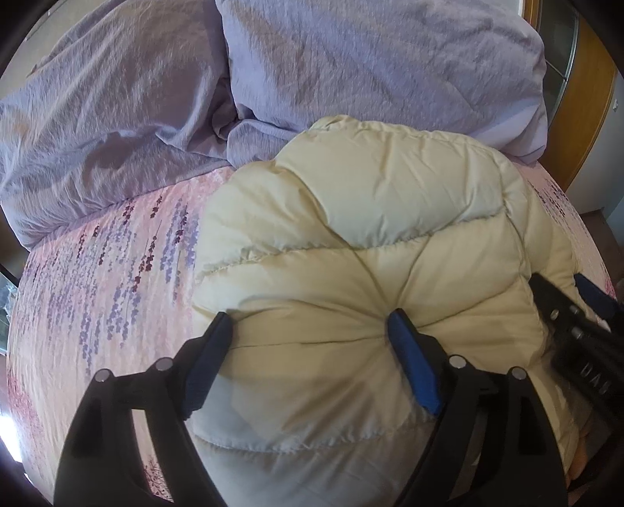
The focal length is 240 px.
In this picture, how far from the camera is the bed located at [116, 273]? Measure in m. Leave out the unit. 0.200
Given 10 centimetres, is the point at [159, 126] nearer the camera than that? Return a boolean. false
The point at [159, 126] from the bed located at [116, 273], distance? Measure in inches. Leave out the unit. 7.2
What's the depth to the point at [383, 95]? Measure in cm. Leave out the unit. 21.5
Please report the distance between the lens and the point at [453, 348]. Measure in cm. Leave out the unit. 8.7
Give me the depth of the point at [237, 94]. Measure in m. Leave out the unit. 0.220
